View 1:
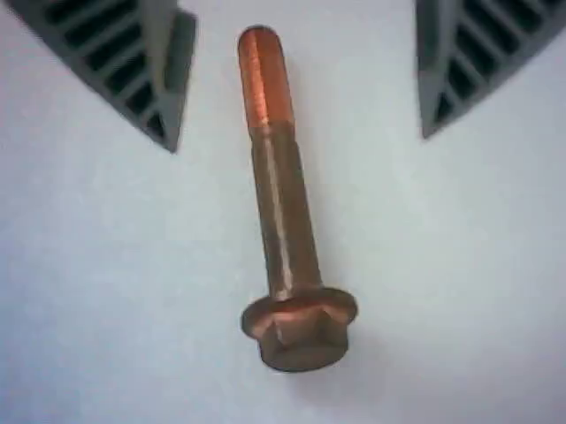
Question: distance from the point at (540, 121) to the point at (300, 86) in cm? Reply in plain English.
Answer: About 10.3 centimetres.

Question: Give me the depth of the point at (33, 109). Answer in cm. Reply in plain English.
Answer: I'd say 18.5 centimetres.

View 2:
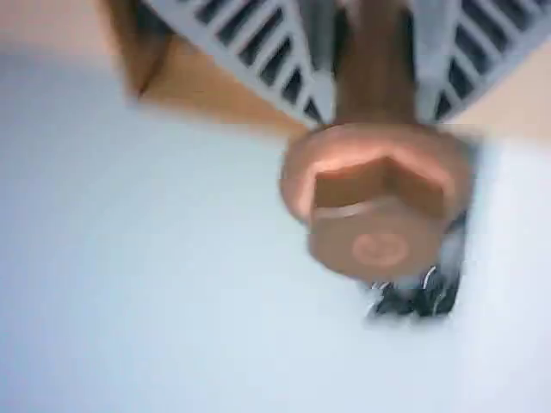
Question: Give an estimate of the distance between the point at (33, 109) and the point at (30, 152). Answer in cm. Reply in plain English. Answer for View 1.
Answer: About 2.2 centimetres, straight-line.

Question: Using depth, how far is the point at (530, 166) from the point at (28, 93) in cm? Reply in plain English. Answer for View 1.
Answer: 22.8 centimetres or so.

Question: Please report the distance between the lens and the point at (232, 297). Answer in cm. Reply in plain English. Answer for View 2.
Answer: It's about 39.1 centimetres away.

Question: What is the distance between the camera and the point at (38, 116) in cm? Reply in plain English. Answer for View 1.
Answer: About 18.7 centimetres.

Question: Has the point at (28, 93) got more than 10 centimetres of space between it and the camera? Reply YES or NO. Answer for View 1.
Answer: YES

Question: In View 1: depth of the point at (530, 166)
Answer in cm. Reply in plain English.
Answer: The camera is 17.8 centimetres from the point at (530, 166).

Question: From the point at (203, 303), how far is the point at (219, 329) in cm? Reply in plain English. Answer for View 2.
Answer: 3.1 centimetres

